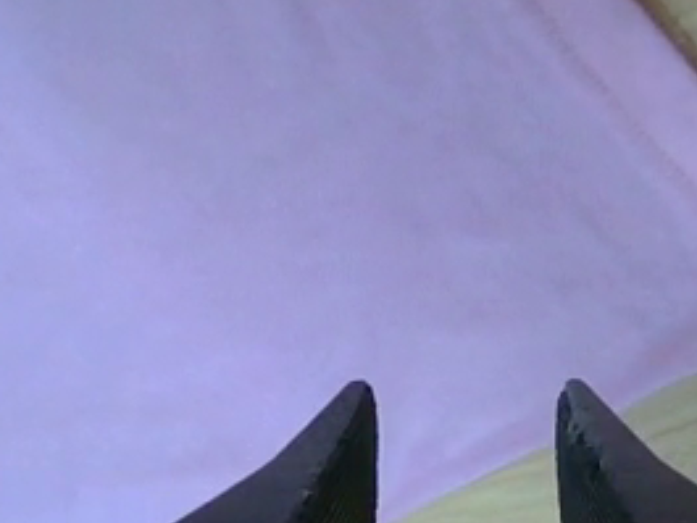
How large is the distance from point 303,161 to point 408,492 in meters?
0.103

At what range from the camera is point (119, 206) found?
25.8 centimetres

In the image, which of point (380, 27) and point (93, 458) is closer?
point (380, 27)

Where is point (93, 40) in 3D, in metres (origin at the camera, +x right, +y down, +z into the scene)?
(-0.056, -0.049, 0.236)

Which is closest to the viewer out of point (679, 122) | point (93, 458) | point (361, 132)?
point (679, 122)

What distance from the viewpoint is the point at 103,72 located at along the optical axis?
0.239 m

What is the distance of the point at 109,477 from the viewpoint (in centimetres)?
31.2

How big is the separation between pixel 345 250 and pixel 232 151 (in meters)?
0.035

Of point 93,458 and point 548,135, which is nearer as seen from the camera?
point 548,135

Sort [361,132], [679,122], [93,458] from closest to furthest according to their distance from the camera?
[679,122] → [361,132] → [93,458]

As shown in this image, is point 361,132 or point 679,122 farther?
point 361,132

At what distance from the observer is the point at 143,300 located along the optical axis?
272 mm

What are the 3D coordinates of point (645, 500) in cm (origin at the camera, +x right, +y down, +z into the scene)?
(2.9, 2.4, 9.8)

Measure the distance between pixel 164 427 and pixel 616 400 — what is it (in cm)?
12.7

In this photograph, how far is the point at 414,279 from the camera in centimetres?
24.7

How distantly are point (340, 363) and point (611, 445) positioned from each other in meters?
0.153

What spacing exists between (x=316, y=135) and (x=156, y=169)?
0.138 feet

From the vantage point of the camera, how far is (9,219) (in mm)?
269

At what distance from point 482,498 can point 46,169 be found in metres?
0.142

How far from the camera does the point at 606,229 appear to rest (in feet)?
0.740

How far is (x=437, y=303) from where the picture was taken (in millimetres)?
249

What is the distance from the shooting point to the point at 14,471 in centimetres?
32.1

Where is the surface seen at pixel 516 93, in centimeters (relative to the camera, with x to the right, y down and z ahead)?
(3.6, -3.6, 21.5)
